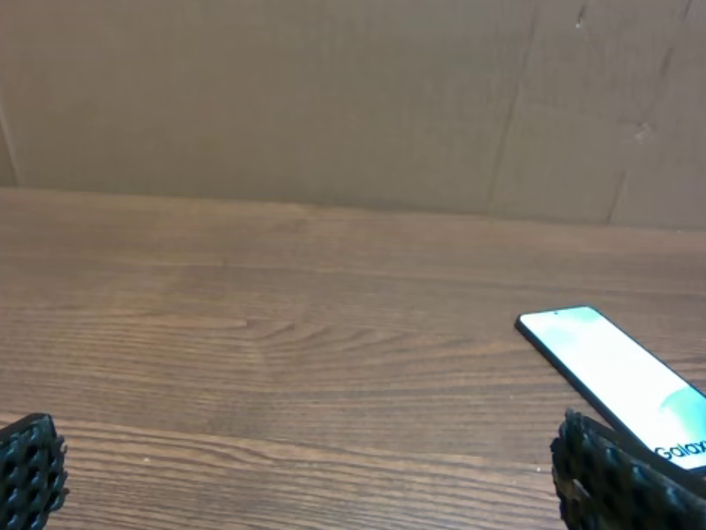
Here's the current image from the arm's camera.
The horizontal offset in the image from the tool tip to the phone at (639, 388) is two hundred thirty-nine millimetres to the right.
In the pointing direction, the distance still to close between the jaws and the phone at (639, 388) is one hundred ninety-four millimetres.
